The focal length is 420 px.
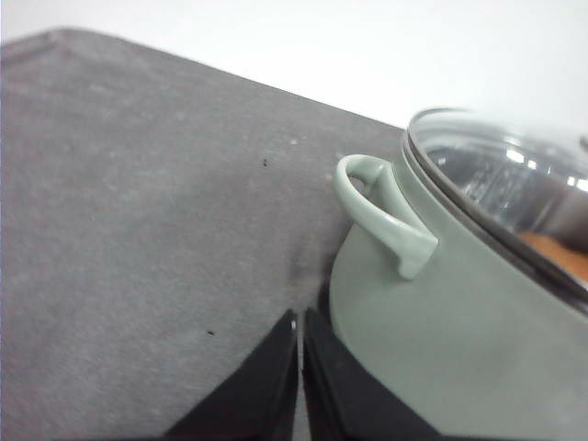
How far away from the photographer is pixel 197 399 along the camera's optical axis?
0.740ft

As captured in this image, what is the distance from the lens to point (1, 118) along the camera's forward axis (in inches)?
15.16

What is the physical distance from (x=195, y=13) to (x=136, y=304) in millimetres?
543

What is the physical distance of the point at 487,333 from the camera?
169 mm

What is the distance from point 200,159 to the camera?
438 mm

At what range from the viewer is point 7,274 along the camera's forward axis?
25.2cm

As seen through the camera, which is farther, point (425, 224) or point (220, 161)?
point (220, 161)

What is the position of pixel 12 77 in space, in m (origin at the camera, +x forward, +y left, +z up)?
(0.457, 0.322, 0.156)

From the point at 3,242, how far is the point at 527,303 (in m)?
0.301

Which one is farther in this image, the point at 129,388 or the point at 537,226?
the point at 537,226

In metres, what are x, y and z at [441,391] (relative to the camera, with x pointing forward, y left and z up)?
(0.190, -0.061, -0.078)

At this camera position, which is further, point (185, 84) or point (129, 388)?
point (185, 84)

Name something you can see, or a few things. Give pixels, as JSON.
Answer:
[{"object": "potato", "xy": [556, 258]}]

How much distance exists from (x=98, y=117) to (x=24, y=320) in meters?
0.275

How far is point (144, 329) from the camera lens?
0.823 feet

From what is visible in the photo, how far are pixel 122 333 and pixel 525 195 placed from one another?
0.316 meters

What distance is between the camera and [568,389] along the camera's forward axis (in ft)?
0.501

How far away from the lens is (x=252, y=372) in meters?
0.089
